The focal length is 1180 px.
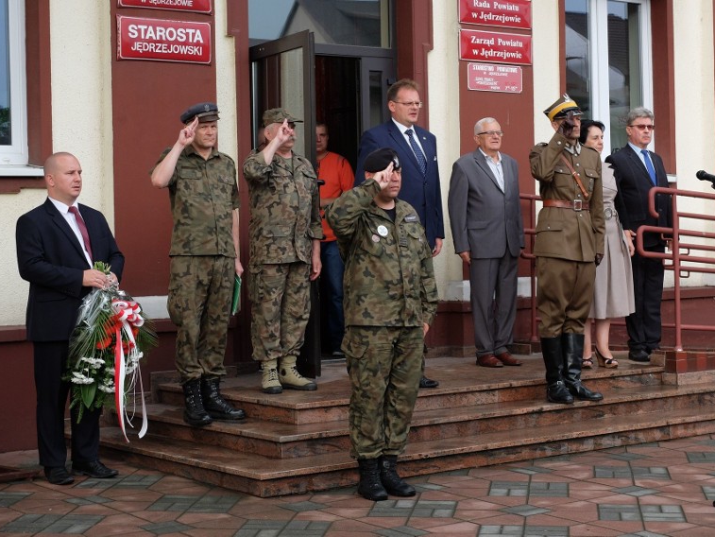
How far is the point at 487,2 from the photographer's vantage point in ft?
32.6

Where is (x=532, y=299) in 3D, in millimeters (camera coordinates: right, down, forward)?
(1466, 258, 9930)

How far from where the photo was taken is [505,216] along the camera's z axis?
8.87 metres

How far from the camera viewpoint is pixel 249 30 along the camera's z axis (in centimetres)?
916

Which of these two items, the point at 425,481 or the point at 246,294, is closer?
the point at 425,481

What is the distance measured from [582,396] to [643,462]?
0.91m

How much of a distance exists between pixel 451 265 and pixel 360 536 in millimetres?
4660

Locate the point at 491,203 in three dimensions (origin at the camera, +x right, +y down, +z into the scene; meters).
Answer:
(1.00, -0.48, 8.83)

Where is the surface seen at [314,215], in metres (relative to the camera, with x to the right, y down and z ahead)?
(-0.28, -0.35, 7.67)

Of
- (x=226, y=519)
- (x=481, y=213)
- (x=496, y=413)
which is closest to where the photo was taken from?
(x=226, y=519)

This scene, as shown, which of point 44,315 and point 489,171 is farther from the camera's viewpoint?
point 489,171

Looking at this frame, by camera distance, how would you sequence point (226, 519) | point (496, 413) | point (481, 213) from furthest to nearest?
1. point (481, 213)
2. point (496, 413)
3. point (226, 519)

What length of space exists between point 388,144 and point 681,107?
4.58 meters

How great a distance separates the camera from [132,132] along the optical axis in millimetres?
8203

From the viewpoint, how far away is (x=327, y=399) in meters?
7.18

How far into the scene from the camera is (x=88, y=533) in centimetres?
561

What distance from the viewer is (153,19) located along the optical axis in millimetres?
8265

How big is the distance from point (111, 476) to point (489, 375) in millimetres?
2817

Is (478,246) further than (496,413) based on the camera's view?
Yes

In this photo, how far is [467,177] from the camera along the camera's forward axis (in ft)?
29.0

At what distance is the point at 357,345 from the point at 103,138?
297 cm

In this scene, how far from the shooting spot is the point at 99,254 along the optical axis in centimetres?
699

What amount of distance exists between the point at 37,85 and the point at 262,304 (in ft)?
7.24
